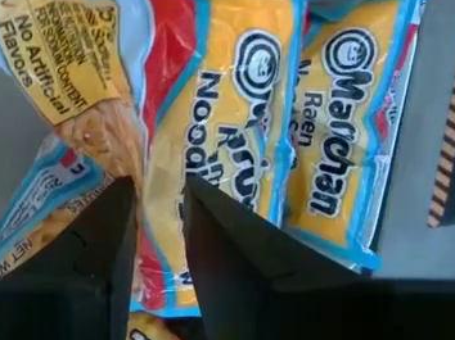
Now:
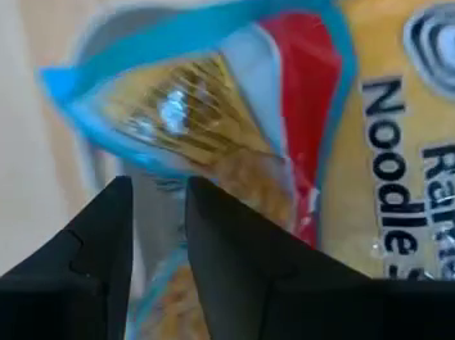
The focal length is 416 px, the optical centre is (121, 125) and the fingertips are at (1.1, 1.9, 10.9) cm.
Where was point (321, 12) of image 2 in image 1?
[195, 0]
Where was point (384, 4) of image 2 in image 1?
[234, 15]
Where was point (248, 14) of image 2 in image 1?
out of view
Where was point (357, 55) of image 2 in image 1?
[206, 47]
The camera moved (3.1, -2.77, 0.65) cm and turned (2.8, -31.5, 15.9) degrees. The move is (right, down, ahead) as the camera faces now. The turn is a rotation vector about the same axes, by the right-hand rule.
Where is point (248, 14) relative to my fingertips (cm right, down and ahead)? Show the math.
Match in image 1: out of view, so can't triangulate
Depth ≈ 11.3 cm
Right of the camera = (x - centre x) · depth / focal length = (248 - 121) · 11.3 / 416 = 3.4 cm
Down from the camera = (y - centre y) · depth / focal length = (14 - 125) · 11.3 / 416 = -3.0 cm
From the fingertips = (right, down, depth) - fingertips = (3.4, -3.0, 11.3) - (1.1, 1.9, 10.9) = (2.3, -4.9, 0.4) cm
Is that point where the fingertips would close? no
